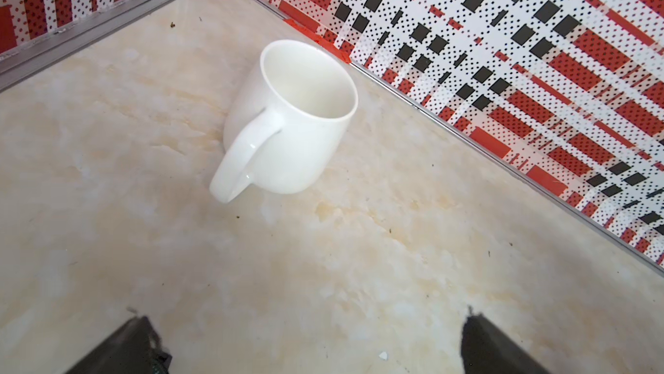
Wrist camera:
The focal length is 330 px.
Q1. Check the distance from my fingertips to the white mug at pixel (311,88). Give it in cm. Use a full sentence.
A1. Right now, the white mug at pixel (311,88) is 21.1 cm from the gripper tips.

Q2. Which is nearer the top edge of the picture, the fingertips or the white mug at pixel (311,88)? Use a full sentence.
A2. The white mug at pixel (311,88) is closer to the top edge than the fingertips.

